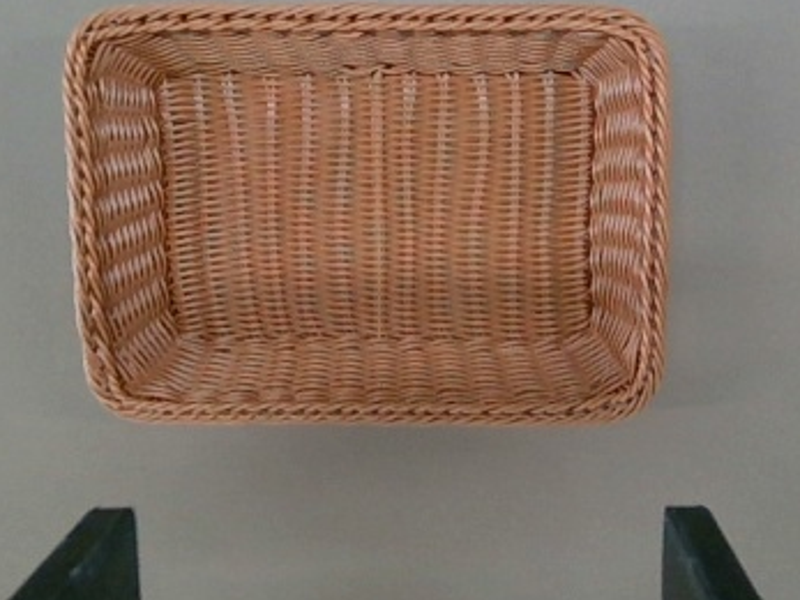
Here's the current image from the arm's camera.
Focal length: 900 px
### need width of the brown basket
9.6 inches

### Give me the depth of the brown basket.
19.9 inches

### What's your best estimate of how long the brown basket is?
13.6 inches

